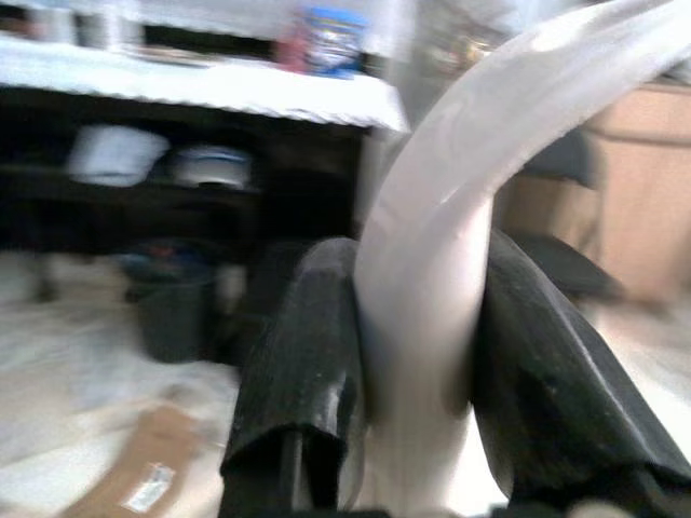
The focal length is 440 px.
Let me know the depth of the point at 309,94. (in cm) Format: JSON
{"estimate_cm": 115.5}
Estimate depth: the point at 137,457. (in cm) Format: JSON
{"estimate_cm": 88.4}
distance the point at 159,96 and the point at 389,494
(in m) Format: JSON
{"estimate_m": 1.242}
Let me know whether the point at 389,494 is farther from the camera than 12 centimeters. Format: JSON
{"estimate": false}
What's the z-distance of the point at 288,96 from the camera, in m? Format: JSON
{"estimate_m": 1.152}
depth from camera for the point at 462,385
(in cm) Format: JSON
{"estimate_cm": 7.1}
